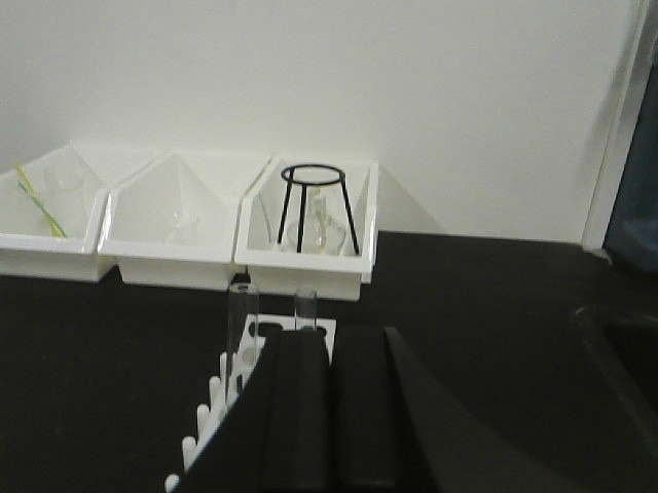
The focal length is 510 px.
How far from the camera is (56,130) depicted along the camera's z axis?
774mm

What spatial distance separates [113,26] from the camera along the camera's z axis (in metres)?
0.704

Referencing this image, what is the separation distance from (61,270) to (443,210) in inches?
20.60

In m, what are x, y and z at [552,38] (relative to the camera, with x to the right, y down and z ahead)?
(0.289, -0.245, 0.659)

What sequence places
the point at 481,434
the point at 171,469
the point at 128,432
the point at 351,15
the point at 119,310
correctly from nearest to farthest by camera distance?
1. the point at 481,434
2. the point at 171,469
3. the point at 128,432
4. the point at 119,310
5. the point at 351,15

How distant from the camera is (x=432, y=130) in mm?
720

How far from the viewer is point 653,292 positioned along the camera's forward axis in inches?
24.93

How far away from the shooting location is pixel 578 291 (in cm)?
63.4

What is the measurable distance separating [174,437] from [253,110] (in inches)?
18.42

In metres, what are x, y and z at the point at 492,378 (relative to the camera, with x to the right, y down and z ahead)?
(0.157, 0.143, 0.485)

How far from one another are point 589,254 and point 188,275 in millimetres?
553

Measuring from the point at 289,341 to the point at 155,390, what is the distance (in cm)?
39.9

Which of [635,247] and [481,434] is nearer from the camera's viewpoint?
[481,434]

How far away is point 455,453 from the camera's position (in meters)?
0.069

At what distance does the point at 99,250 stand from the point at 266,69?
0.328 metres

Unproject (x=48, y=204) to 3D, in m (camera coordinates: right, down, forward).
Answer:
(-0.357, -0.031, 0.658)

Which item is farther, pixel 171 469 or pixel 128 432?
pixel 128 432

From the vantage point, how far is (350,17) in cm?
67.1

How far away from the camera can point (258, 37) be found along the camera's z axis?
0.692m

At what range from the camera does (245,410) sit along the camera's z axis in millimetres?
85

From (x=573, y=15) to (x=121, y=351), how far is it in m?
0.660

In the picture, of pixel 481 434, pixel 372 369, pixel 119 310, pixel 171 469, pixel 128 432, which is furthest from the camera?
pixel 119 310

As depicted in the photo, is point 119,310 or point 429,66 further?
point 429,66
